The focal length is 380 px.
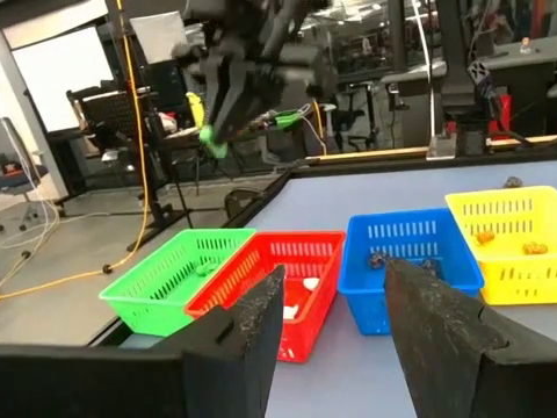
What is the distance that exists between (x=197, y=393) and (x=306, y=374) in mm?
288

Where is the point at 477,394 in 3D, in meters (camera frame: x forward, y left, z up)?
(0.059, -0.033, -0.030)

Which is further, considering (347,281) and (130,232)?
(130,232)

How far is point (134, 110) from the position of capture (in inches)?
84.64

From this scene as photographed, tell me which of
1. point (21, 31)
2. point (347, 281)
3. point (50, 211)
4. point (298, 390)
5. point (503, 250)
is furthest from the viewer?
point (50, 211)

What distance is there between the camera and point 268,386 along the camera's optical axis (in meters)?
0.078

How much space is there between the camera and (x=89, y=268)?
2.605m

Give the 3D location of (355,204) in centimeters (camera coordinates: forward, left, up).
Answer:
(60.6, -12.6, 0.7)

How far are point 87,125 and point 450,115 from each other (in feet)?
7.280

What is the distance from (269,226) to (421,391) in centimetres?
52.0

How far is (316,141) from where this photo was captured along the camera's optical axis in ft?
7.796

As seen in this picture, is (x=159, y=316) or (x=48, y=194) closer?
(x=159, y=316)

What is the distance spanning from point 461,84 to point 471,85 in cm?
1.7

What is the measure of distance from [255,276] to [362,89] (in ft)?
10.558

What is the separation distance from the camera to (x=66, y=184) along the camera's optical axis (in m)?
4.117

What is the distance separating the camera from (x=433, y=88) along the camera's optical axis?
3.321ft

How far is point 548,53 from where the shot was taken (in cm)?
87.1

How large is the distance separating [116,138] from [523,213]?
229.7cm

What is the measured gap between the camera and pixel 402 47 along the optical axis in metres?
1.105

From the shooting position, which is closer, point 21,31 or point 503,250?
point 503,250

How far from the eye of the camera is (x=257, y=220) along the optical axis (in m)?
0.635

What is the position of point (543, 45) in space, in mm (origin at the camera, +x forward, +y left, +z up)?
(985, -723, 445)

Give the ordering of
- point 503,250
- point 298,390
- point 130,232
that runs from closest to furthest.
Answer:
point 298,390
point 503,250
point 130,232
